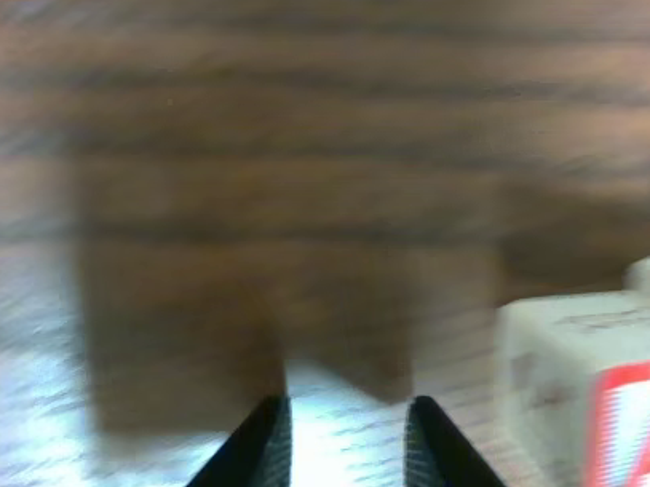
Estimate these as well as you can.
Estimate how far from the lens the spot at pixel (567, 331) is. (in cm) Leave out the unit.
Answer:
8.7
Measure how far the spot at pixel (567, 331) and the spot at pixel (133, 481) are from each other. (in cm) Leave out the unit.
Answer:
8.3
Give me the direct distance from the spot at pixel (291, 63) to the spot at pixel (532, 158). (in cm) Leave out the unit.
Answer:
4.8
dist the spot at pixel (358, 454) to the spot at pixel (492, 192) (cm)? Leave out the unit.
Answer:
5.8
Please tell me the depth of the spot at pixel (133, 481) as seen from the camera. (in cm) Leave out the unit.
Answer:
9.8
